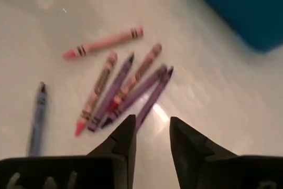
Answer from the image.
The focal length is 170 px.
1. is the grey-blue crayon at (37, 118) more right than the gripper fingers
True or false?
False.
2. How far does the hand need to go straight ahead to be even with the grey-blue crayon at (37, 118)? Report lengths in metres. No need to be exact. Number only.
0.06
